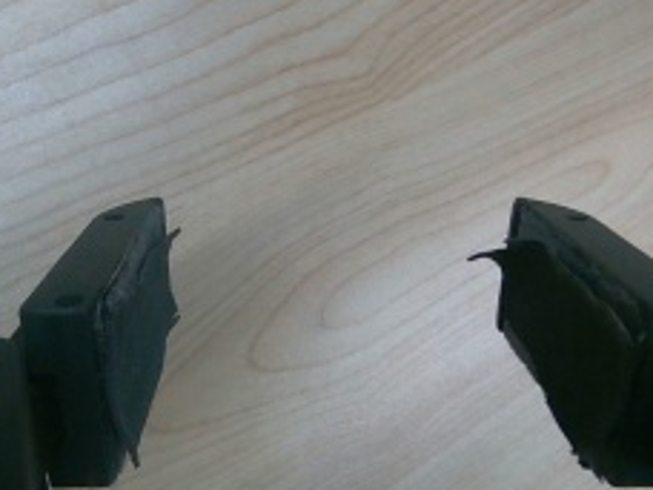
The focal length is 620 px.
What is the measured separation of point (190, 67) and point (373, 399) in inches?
4.01

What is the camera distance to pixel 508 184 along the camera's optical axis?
18.7 cm

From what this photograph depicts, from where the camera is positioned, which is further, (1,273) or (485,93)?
(485,93)

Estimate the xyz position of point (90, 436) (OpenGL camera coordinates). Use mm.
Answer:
(-30, -24, -76)

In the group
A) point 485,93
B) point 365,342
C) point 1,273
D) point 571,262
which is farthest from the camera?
point 485,93

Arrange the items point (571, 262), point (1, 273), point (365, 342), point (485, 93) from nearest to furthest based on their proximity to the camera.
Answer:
point (571, 262) < point (1, 273) < point (365, 342) < point (485, 93)

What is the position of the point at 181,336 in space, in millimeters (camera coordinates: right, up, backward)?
(-37, -23, -155)

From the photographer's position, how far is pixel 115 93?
160 mm

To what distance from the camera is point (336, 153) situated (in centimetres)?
17.4

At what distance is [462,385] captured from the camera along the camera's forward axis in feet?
0.57

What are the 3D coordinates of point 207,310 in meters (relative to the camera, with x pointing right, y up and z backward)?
(-0.031, -0.017, -0.158)

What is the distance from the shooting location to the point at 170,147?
162 mm

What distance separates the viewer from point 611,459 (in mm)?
82

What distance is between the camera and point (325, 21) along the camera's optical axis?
0.587 ft

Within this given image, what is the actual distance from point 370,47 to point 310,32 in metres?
0.02

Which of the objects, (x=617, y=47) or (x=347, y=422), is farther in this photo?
(x=617, y=47)

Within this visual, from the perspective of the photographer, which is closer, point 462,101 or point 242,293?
point 242,293

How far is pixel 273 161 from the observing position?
169 millimetres

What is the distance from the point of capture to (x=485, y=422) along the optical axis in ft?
0.57

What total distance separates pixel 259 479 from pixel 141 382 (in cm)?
8.1

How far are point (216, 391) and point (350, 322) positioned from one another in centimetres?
4.0

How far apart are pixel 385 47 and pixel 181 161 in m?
0.07
